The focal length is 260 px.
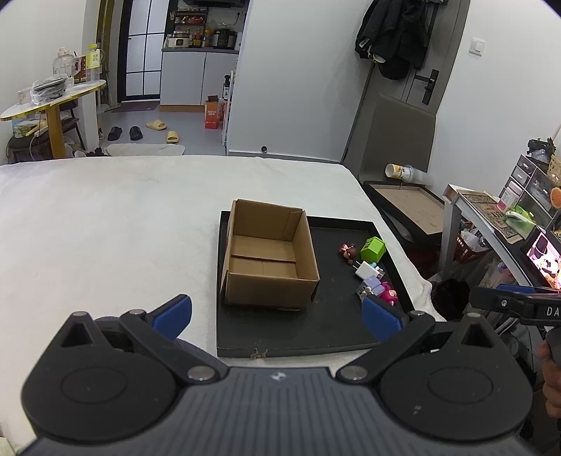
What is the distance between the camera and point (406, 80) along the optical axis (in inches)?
47.18

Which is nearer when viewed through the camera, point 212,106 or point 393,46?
point 393,46

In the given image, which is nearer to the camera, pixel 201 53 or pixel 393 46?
pixel 393 46

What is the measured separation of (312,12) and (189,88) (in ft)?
5.476

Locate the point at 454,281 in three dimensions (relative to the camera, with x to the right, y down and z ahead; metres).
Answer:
(0.697, 0.186, 0.847)

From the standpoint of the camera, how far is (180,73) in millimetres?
2260

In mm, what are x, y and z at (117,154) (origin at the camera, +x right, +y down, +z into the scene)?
(-1171, -588, 1615)

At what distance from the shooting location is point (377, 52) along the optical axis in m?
1.128

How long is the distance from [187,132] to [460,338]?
2427 millimetres

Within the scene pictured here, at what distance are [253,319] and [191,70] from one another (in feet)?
8.993

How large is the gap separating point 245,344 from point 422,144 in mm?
1170

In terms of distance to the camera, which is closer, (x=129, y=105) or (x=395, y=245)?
(x=395, y=245)

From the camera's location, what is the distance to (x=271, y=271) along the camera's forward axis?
21.09 inches

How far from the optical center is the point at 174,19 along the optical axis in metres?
2.074

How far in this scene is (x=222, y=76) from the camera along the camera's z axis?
2.376 metres

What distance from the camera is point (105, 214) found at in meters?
0.577

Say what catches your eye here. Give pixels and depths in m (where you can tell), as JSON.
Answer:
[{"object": "lilac box toy", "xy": [370, 285], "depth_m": 0.511}, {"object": "black tray", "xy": [337, 326], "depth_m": 0.471}, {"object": "cluttered shelf", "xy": [508, 217]}, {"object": "white bed", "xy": [123, 224], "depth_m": 0.564}, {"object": "green cube", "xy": [373, 247], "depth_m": 0.594}, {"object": "empty cardboard box", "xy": [270, 256], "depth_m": 0.563}]

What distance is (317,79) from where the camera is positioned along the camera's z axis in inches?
61.58
